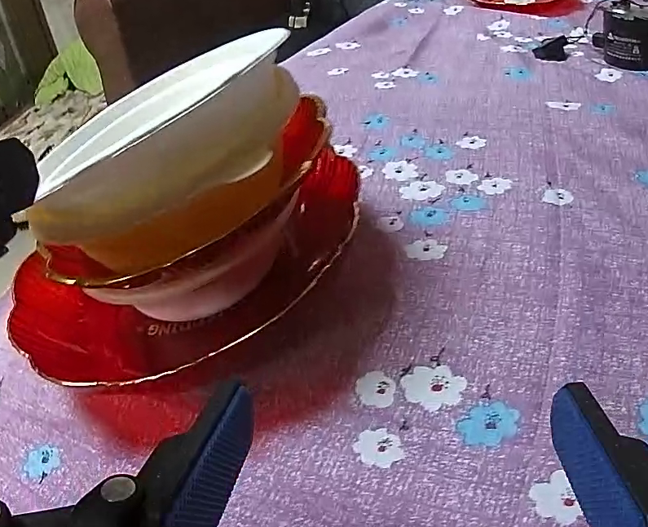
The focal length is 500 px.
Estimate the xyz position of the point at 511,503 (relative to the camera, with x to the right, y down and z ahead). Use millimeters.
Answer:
(64, 86, 154)

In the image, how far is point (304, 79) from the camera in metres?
0.484

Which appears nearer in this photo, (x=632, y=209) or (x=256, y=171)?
(x=256, y=171)

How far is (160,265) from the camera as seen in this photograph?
0.185m

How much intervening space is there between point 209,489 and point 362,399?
0.125 m

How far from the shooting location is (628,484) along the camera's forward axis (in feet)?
0.223

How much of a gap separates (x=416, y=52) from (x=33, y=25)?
323.3 cm

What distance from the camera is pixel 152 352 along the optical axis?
25.3cm

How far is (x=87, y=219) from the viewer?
0.169 meters

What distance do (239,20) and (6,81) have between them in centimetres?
209.6

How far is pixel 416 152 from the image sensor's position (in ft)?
1.125

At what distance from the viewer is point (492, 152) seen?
12.73 inches

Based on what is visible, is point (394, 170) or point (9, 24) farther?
point (9, 24)

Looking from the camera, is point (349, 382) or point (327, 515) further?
point (349, 382)

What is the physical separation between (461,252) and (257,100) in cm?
13.6

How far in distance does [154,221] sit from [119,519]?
122 mm

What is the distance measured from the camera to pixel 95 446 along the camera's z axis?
0.210 meters

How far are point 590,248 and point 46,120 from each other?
2.427 m

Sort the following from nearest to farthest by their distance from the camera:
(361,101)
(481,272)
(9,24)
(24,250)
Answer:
(481,272) → (361,101) → (24,250) → (9,24)

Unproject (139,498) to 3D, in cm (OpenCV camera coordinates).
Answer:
(-3.3, 4.0, 7.6)

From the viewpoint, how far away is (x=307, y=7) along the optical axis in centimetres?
159.3

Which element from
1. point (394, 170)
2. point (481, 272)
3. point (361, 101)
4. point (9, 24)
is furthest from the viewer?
point (9, 24)

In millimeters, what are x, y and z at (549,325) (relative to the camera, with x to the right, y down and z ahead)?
(101, 29, 207)
